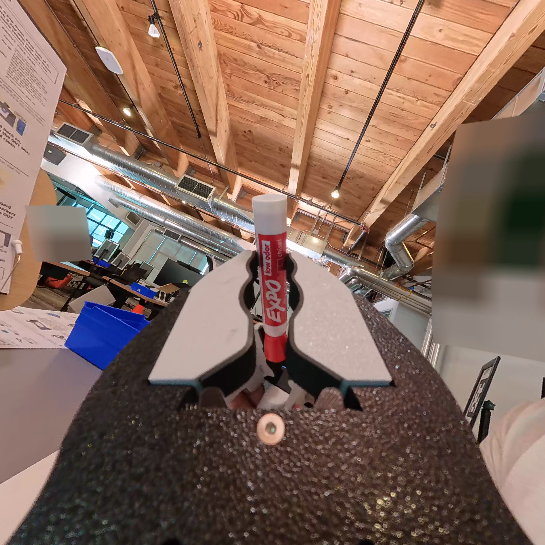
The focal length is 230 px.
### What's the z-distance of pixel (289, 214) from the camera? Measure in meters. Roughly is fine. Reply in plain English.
The distance between the lens and pixel (289, 214) is 4.17m.

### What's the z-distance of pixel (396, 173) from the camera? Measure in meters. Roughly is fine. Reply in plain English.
The distance between the lens and pixel (396, 173) is 2.62m.

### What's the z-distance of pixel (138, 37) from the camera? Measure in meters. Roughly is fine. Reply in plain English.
The distance between the lens and pixel (138, 37) is 2.79m.

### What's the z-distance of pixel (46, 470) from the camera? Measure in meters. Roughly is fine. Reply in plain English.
The distance between the lens and pixel (46, 470) is 0.22m.

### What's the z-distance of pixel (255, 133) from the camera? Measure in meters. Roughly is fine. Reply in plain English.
The distance between the lens and pixel (255, 133) is 3.28m.

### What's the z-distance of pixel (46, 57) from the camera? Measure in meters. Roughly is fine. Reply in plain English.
The distance between the lens and pixel (46, 57) is 0.39m.

